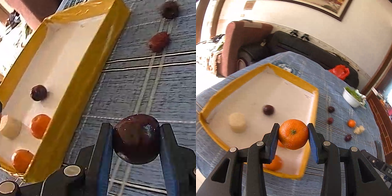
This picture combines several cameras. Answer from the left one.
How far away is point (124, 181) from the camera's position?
201 mm

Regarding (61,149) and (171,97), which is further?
(61,149)

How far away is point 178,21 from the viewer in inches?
10.65

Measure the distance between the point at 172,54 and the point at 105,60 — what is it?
10.1cm

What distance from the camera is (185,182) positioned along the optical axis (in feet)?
0.233

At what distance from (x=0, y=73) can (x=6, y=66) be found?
29.5 centimetres

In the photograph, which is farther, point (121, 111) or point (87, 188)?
point (121, 111)

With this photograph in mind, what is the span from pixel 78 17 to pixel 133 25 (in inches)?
5.90

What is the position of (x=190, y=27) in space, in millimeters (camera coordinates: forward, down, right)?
(250, -90, 118)

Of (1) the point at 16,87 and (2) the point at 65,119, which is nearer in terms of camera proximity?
(2) the point at 65,119

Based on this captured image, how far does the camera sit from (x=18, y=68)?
449 millimetres

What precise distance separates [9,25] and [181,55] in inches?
114.00

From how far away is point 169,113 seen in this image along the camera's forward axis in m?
0.209

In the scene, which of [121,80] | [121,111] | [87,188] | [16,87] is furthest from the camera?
[16,87]

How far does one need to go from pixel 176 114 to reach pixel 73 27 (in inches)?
12.65

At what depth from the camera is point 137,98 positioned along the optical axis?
0.246m

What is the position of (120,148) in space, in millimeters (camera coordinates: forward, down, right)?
(113, 27, 11)

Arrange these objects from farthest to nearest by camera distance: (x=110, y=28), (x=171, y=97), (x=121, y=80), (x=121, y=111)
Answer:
(x=110, y=28)
(x=121, y=80)
(x=121, y=111)
(x=171, y=97)

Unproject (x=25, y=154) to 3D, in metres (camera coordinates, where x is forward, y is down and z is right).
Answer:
(0.274, 0.076, -0.098)

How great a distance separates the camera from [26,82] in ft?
1.430

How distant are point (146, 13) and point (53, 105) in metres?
0.207

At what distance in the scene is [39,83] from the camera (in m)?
0.404

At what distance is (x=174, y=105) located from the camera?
210 mm
